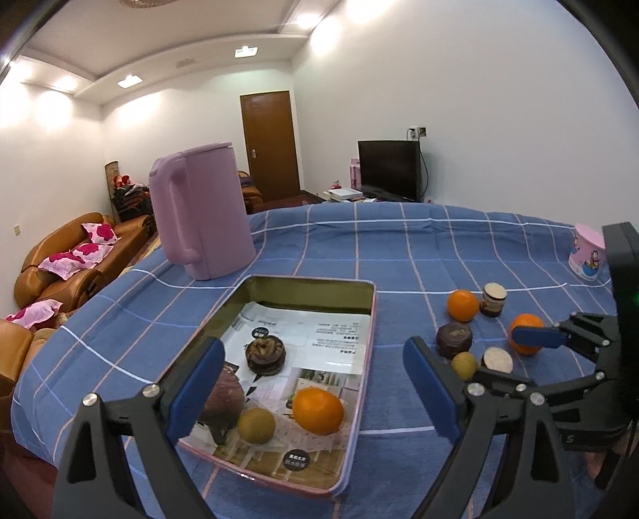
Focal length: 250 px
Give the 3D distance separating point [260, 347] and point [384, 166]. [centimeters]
approx 190 cm
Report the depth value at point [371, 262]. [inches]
15 in from the camera.
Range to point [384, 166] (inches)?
Estimated at 69 in.
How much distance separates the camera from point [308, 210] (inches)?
Its depth is about 18 in.
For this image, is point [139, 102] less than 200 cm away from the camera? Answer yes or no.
no
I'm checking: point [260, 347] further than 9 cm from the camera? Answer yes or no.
yes
